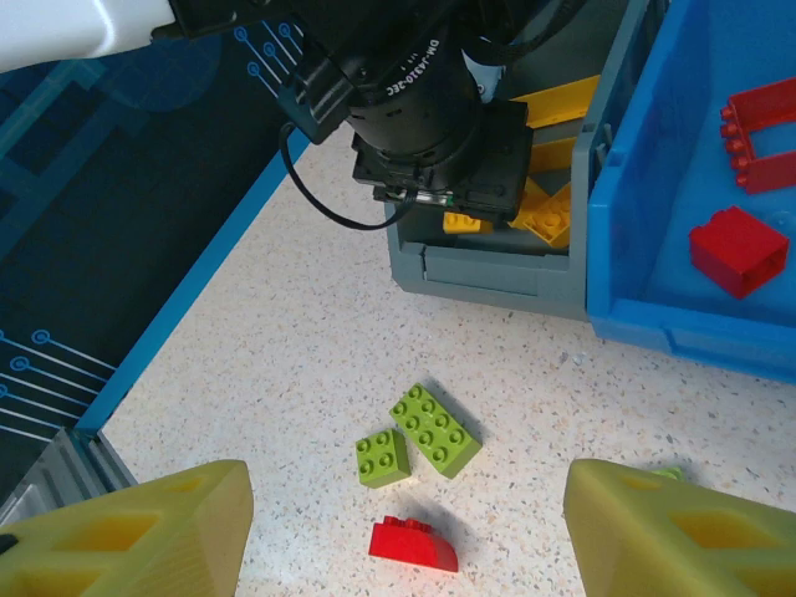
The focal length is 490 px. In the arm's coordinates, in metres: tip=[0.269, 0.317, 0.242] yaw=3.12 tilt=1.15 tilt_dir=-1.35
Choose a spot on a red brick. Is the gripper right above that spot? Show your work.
Red brick: at (414, 545)
Going straight down, the gripper lands at: (610, 592)
Gap right in the image ≈ -0.100 m
Gap up in the image ≈ 0.027 m
Image right, in the arm's axes = (cos(yaw), sin(yaw)) = (cos(3.12), sin(3.12)) = (-1.000, 0.022)
Image up, in the arm's axes = (-sin(yaw), cos(yaw)) = (-0.022, -1.000)
Move = gap right * image right + gap up * image up = -0.100 * (-1.000, 0.022) + 0.027 * (-0.022, -1.000) = (0.099, -0.029) m
Target = tip + move = (0.269, 0.317) + (0.099, -0.029) = (0.368, 0.288) m
Length of the move = sqrt(0.099^2 + (-0.029)^2) = 0.103 m
Lined up (within 0.02 m)? 0.103 >= 0.02, so no
